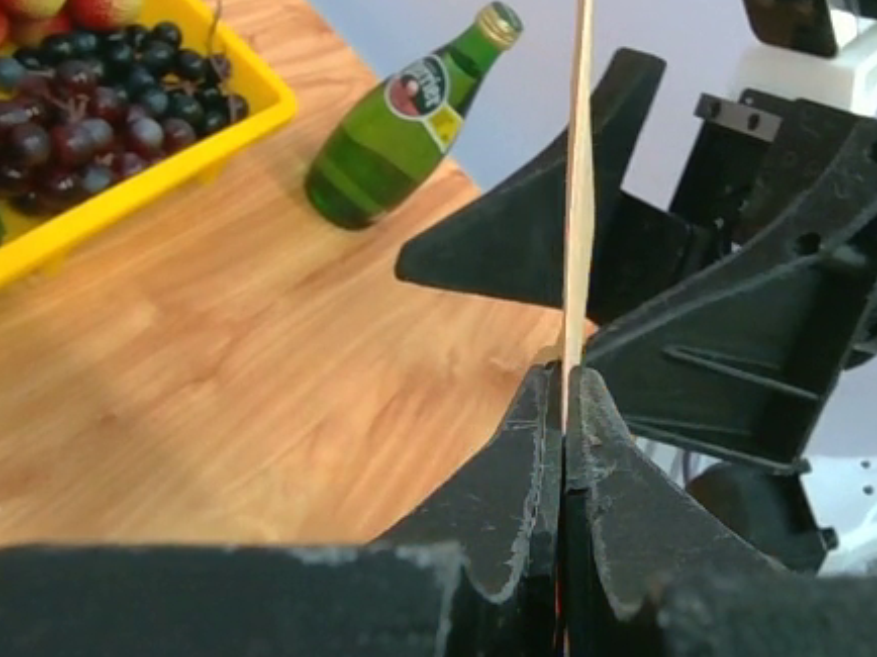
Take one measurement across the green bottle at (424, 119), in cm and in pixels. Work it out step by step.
Actual size ≈ 5.8 cm
Edge pixels: (385, 81), (451, 146)
Apparent size = sqrt((451 - 385)^2 + (146 - 81)^2) = 93 px
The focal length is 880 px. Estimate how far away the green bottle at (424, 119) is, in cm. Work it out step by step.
Distance = focal length * actual size / apparent size = 880 * 5.8 / 93 = 54.9 cm
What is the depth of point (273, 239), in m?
0.555
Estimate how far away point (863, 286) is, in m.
0.236
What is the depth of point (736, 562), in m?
0.074
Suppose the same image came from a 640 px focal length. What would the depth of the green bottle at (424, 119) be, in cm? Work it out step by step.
Distance = focal length * actual size / apparent size = 640 * 5.8 / 93 = 39.9 cm
